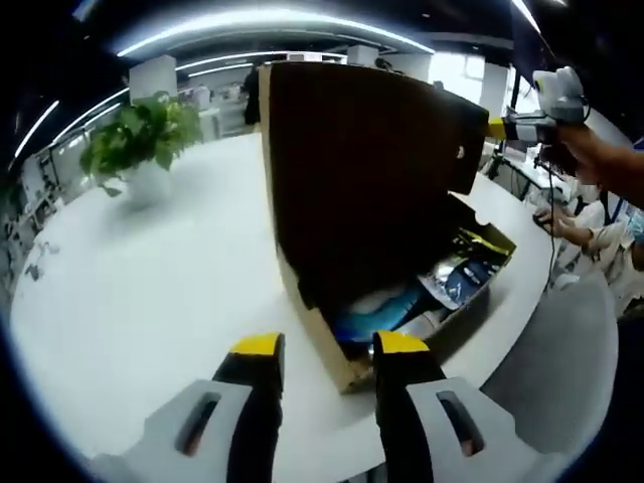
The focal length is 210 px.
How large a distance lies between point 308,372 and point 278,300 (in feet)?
0.328

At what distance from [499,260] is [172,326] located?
17.13 inches

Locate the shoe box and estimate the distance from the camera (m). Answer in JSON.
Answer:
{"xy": [403, 302], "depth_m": 0.218}

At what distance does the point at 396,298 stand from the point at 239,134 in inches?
127.10

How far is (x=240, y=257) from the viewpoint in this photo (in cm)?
30.4

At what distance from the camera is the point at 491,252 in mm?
229

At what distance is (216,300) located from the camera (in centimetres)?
24.3

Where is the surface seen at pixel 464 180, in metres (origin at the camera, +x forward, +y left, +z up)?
(0.277, -0.212, 0.094)

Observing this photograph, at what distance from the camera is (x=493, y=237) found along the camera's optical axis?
9.77 inches

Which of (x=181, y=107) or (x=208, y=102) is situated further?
(x=208, y=102)

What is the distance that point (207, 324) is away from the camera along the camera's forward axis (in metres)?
0.215

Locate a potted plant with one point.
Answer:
(142, 147)

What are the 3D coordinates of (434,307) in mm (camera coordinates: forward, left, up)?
(212, -119, -76)

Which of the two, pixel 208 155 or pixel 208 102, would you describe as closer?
pixel 208 155

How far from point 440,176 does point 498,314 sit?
23.0 cm

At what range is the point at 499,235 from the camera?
240 mm

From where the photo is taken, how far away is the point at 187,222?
1.188 ft

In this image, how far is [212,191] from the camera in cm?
46.0

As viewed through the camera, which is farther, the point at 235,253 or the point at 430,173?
the point at 235,253
